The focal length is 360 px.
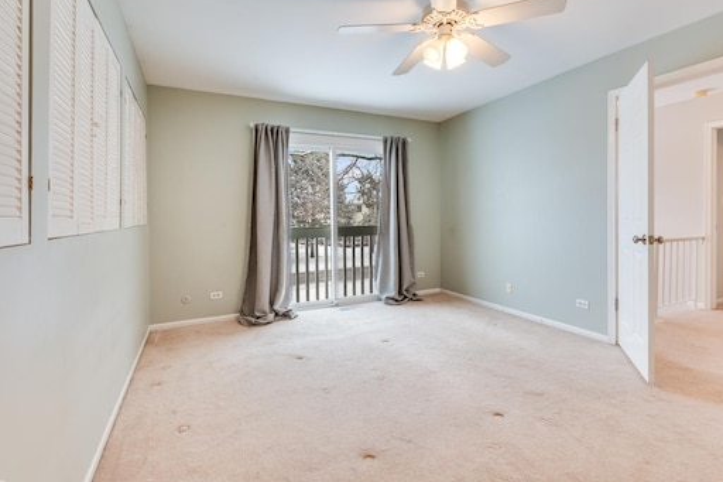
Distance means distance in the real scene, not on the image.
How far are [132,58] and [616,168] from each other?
4.03 metres

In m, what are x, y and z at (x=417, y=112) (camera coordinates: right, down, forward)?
(0.75, -1.72, 4.68)

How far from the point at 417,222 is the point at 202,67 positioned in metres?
3.21

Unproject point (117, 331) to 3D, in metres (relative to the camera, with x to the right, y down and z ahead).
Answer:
(-1.47, 0.53, 2.28)

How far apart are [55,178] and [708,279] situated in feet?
19.8

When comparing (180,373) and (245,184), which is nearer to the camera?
(180,373)

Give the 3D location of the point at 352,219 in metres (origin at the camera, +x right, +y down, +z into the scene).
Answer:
(-0.11, -0.30, 4.86)

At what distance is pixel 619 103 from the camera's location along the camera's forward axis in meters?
2.91

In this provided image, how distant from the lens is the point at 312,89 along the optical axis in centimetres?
380

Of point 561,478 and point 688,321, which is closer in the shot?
point 561,478

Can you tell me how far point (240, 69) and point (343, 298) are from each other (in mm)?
2883

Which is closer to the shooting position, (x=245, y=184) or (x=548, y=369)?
(x=548, y=369)

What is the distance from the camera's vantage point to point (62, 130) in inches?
53.0

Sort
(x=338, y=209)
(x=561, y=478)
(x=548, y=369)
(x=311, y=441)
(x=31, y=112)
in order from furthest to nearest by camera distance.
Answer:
(x=338, y=209), (x=548, y=369), (x=311, y=441), (x=561, y=478), (x=31, y=112)

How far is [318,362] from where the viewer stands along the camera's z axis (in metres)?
2.92

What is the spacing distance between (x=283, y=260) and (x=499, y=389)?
8.55ft

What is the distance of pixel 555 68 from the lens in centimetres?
324

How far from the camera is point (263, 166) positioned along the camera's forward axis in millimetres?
4033

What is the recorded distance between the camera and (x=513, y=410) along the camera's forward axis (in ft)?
7.01

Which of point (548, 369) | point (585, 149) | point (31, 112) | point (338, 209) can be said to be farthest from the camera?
point (338, 209)

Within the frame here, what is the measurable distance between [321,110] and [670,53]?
3382mm

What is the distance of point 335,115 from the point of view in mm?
4496

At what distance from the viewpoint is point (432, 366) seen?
2.78 m
